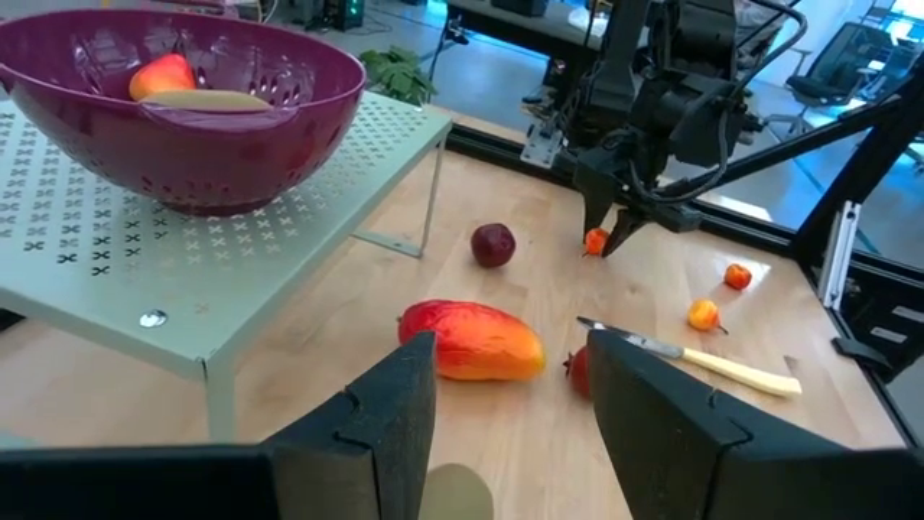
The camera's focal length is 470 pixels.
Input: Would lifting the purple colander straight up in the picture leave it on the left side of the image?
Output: Yes
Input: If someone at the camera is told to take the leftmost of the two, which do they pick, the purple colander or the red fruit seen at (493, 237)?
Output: The purple colander
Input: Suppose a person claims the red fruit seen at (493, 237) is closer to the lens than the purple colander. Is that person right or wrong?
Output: Wrong
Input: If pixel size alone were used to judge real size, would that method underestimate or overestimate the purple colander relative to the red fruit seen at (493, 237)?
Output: Overestimate
